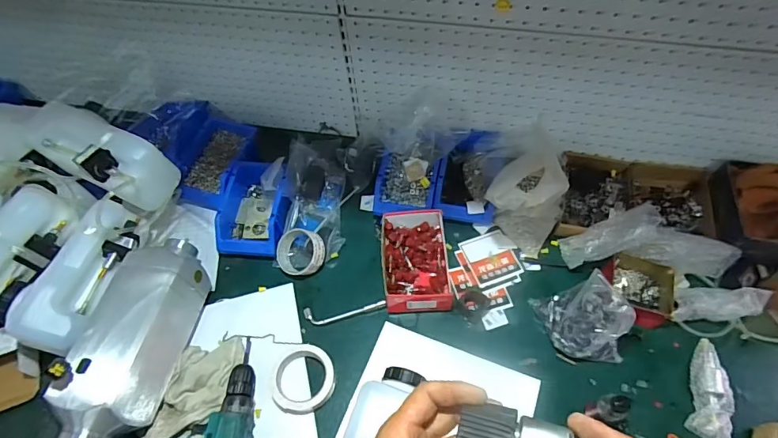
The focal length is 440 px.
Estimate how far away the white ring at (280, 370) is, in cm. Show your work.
Edge pixels: (303, 344), (303, 414)
Real size parallel to the image plane ≈ 11.3 cm
Size in the image = 414 - 344 = 70 px
Distance from the camera = focal length * real size / size in the image = 440 * 11.3 / 70 = 71.0 cm
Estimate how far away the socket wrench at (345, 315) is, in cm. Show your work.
Edge pixels: (303, 315), (385, 307)
Real size parallel to the image plane ≈ 14.5 cm
Size in the image = sqrt((385 - 303)^2 + (315 - 307)^2) = 82 px
Distance from the camera = focal length * real size / size in the image = 440 * 14.5 / 82 = 77.8 cm
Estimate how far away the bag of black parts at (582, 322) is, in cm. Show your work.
Edge pixels: (577, 283), (621, 362)
Real size parallel to the image plane ≈ 14.3 cm
Size in the image = sqrt((621 - 577)^2 + (362 - 283)^2) = 90 px
Distance from the camera = focal length * real size / size in the image = 440 * 14.3 / 90 = 69.9 cm
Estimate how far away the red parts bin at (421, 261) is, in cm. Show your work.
Edge pixels: (408, 210), (420, 312)
Real size parallel to the image plane ≈ 18.5 cm
Size in the image = sqrt((420 - 408)^2 + (312 - 210)^2) = 103 px
Distance from the camera = focal length * real size / size in the image = 440 * 18.5 / 103 = 79.0 cm
